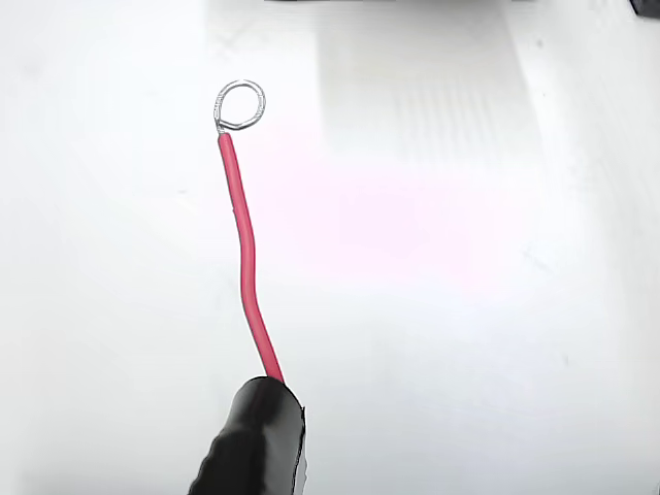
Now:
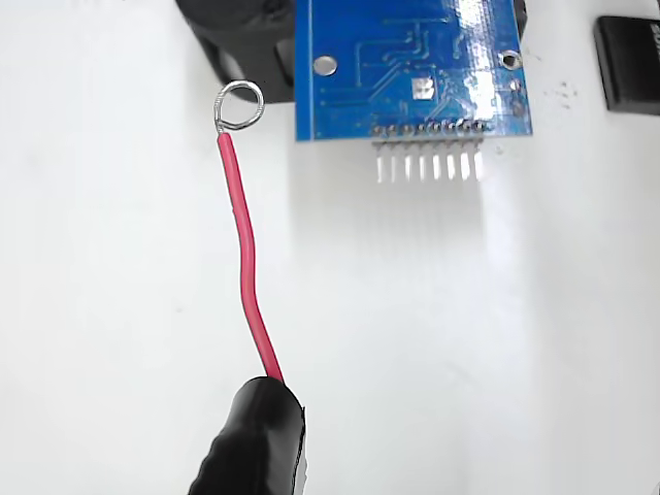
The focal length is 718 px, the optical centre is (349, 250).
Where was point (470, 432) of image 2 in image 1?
[537, 314]
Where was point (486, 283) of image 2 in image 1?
[533, 154]
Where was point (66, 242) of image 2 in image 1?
[47, 132]
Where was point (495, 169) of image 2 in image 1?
[527, 54]
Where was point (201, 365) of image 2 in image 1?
[198, 248]
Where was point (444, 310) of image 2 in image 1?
[491, 181]
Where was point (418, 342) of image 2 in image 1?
[464, 214]
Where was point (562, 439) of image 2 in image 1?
[644, 322]
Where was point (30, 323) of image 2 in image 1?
out of view
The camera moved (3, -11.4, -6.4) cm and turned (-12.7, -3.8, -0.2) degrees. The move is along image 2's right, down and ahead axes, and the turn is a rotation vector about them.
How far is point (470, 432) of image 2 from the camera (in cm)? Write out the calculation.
Match in image 1: (537, 314)
Lens distortion: too large to triangulate
Depth by eye ≈ 30.8 cm
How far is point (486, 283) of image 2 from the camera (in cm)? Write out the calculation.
Match in image 1: (533, 154)
Lens distortion: too large to triangulate
Depth by eye ≈ 32.3 cm
